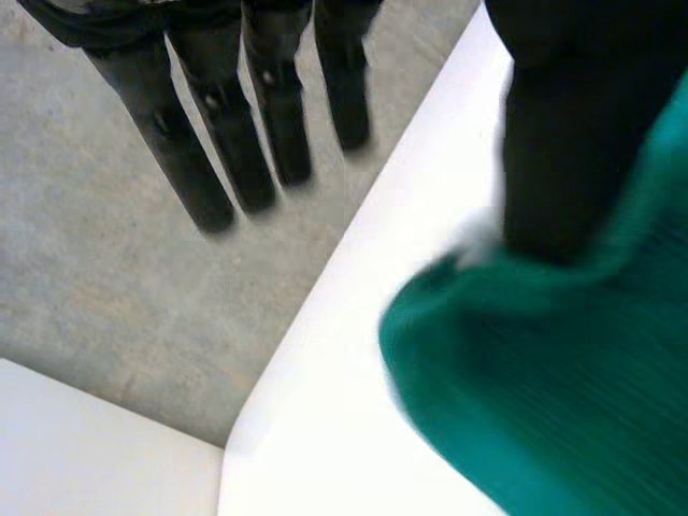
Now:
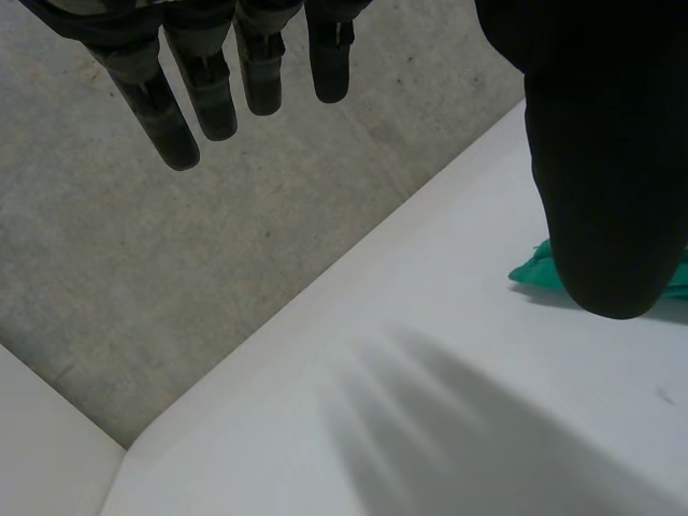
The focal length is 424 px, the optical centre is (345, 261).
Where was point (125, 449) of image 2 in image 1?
[222, 448]
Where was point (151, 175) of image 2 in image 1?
[134, 134]
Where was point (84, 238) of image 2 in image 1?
[89, 232]
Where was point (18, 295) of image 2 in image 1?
[45, 319]
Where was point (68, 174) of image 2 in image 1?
[41, 164]
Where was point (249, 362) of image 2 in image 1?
[324, 310]
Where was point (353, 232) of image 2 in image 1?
[391, 125]
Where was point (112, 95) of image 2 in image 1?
[50, 48]
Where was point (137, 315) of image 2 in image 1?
[180, 301]
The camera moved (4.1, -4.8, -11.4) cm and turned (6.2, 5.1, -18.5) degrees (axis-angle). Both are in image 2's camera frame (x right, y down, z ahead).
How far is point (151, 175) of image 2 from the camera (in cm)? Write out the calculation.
Match in image 1: (134, 134)
Lens distortion: small
Corrected for the turn = (134, 134) rotated by (-6.2, -5.1, 18.5) degrees = (139, 111)
Parallax in y = 111 − 175 = -64 px
Pixels from centre = 111 − 261 = -150 px
Depth = (focal length × move down − pixels from centre × move ahead) ÷ parallax = (424 × (-4.8) − (-150) × (-11.4)) ÷ (-64) = (-2035.2 − 1710) ÷ (-64) = -3745.2 ÷ (-64) = 58.5 cm
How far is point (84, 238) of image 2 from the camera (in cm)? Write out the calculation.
Match in image 1: (89, 232)
Lens distortion: small
Corrected for the turn = (89, 232) rotated by (-6.2, -5.1, 18.5) degrees = (55, 187)
Parallax in y = 187 − 238 = -51 px
Pixels from centre = 187 − 261 = -74 px
Depth = (focal length × move down − pixels from centre × move ahead) ÷ parallax = (424 × (-4.8) − (-74) × (-11.4)) ÷ (-51) = (-2035.2 − 843.6) ÷ (-51) = -2878.8 ÷ (-51) = 56.4 cm
